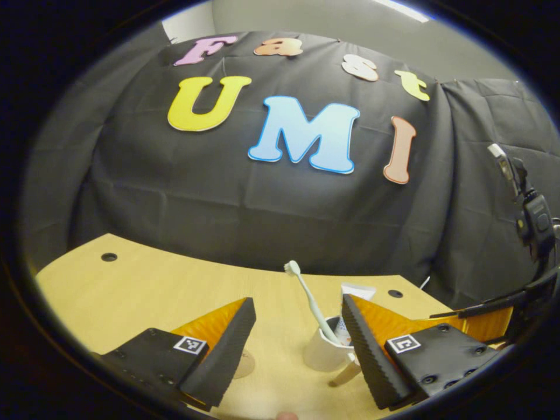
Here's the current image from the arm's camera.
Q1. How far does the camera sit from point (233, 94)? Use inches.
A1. 24.9

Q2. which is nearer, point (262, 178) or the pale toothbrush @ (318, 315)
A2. pale toothbrush @ (318, 315)

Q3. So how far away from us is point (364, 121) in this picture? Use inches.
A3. 25.4

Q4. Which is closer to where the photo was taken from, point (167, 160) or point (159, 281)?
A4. point (159, 281)

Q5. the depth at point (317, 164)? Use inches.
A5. 26.6

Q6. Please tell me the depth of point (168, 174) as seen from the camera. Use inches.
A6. 25.3

